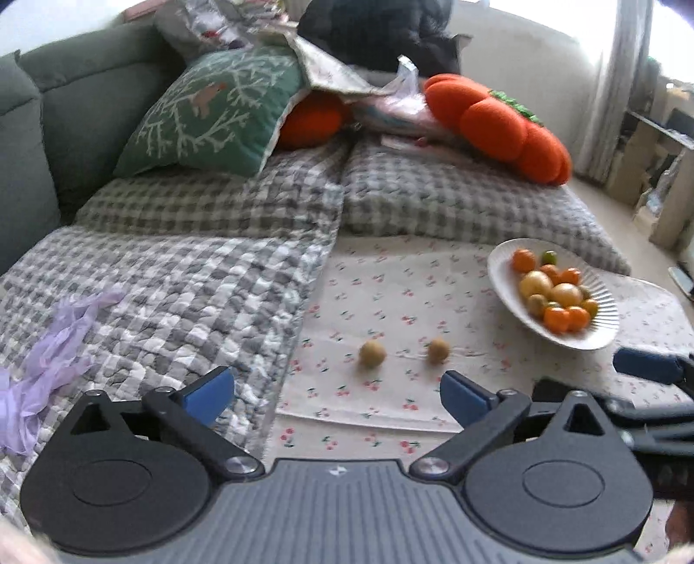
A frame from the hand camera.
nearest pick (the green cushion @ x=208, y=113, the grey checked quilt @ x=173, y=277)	The grey checked quilt
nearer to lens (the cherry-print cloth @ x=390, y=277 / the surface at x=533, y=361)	The surface at x=533, y=361
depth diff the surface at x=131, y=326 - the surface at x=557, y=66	-1204mm
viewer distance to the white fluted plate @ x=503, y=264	407mm
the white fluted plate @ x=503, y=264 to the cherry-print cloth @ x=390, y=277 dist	163mm
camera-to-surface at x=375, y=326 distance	373mm
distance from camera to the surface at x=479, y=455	64mm
